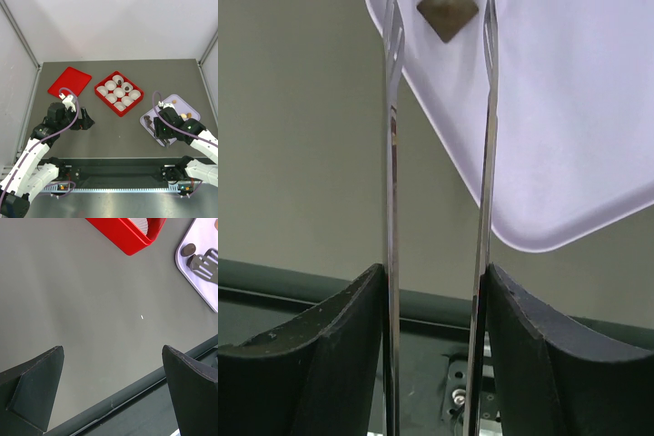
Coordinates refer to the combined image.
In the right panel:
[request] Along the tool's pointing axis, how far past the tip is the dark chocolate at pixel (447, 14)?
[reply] approx. 140 millimetres
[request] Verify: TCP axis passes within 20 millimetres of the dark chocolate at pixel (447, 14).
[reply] no
